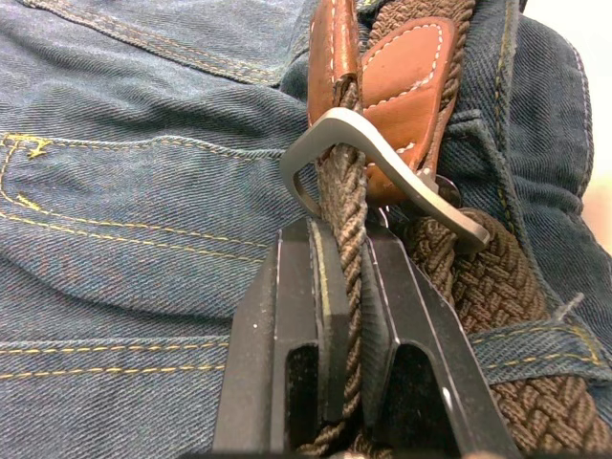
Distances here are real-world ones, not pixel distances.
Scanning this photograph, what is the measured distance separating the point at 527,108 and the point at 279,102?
0.083 meters

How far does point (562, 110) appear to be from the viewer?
0.117 metres

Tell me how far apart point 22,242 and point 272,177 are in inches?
3.09

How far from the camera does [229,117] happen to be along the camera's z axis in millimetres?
141

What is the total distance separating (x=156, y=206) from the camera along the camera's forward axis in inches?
4.84

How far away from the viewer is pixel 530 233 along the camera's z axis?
111 mm

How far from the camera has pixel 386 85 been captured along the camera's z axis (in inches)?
3.87

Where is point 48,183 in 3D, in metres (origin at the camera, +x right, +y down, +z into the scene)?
(-0.088, -0.014, 0.130)

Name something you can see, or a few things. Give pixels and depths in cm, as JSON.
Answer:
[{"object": "buckle", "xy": [382, 163], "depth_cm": 6.8}, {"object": "braided belt", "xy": [498, 287], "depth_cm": 8.5}]

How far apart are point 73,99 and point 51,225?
0.069 metres

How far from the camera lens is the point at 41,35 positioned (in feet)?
0.630

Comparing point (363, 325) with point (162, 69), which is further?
point (162, 69)

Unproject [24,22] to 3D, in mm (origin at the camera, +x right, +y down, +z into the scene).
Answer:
(-146, -105, 197)

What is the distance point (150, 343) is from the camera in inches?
3.96

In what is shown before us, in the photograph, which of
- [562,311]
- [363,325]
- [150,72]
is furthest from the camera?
[150,72]

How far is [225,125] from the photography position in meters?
0.142

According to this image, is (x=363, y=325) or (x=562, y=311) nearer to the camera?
(x=363, y=325)
